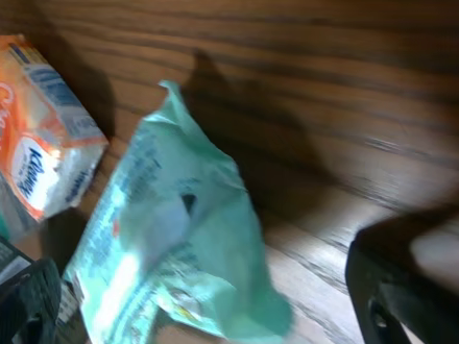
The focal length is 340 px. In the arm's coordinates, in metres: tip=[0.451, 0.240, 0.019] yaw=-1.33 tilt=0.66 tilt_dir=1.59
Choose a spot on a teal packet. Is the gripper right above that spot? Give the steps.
Teal packet: at (167, 267)
Spot straight below the gripper: (194, 278)
Gap right in the picture ≈ -0.005 m
Gap up in the picture ≈ 0.003 m
Picture right, in the arm's axes = (cos(yaw), sin(yaw)) = (cos(-1.33), sin(-1.33)) = (0.238, -0.971)
Picture up, in the arm's axes = (-sin(yaw), cos(yaw)) = (0.971, 0.238)
Move = gap right × picture right + gap up × picture up = -0.005 × (0.238, -0.971) + 0.003 × (0.971, 0.238) = (0.002, 0.006) m
New position = tip + move = (0.451, 0.240) + (0.002, 0.006) = (0.453, 0.246) m
Distance to move = √(0.002² + 0.006²) = 0.006 m
Lined up (within 0.02 m)? 0.006 < 0.02, so yes
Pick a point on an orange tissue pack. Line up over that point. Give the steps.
Orange tissue pack: at (37, 130)
Spot straight below the gripper: (194, 278)
Gap right in the picture ≈ -0.076 m
Gap up in the picture ≈ 0.032 m
Picture right, in the arm's axes = (cos(yaw), sin(yaw)) = (cos(-1.33), sin(-1.33)) = (0.238, -0.971)
Picture up, in the arm's axes = (-sin(yaw), cos(yaw)) = (0.971, 0.238)
Move = gap right × picture right + gap up × picture up = -0.076 × (0.238, -0.971) + 0.032 × (0.971, 0.238) = (0.013, 0.081) m
New position = tip + move = (0.451, 0.240) + (0.013, 0.081) = (0.464, 0.321) m
Distance to move = √(0.013² + 0.081²) = 0.082 m
Lined up before the move (within 0.02 m)? 0.082 ≥ 0.02, so no
